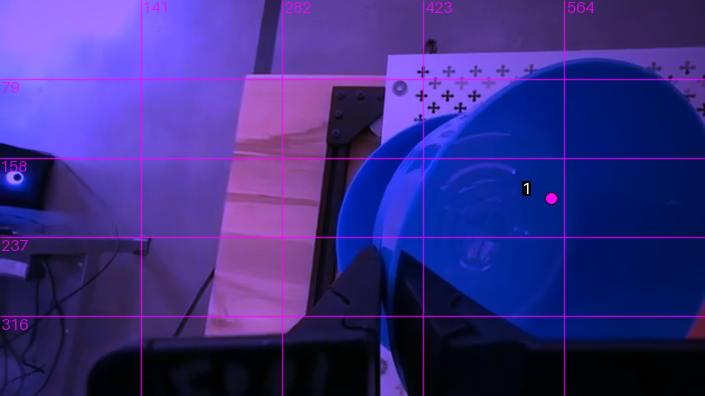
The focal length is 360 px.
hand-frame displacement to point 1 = right by 2.8 inches; up by 0.3 inches; forward by 1.6 inches
